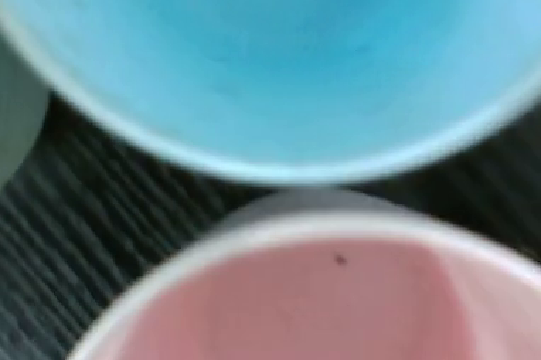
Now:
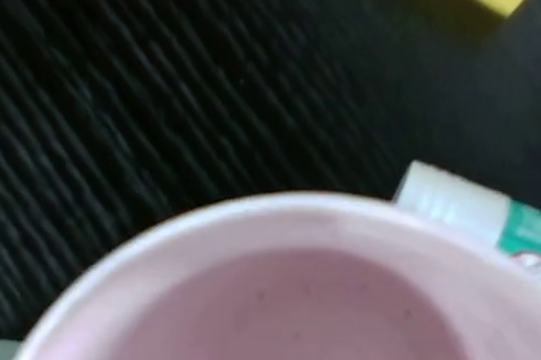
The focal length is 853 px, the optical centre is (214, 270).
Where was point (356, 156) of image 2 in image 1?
out of view
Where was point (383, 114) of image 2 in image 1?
out of view
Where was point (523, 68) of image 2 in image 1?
out of view
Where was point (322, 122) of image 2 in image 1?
out of view
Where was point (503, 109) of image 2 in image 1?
out of view
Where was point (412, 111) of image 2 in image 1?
out of view
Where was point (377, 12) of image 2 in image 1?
out of view
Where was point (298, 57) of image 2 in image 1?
out of view
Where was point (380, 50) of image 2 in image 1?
out of view
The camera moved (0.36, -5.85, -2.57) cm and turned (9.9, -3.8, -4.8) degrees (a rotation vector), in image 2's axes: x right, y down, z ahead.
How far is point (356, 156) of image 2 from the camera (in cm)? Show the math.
Match in image 1: out of view, so can't triangulate
Estimated depth ≈ 18.7 cm
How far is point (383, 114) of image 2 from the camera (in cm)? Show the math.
Match in image 1: out of view, so can't triangulate
Estimated depth ≈ 18.5 cm
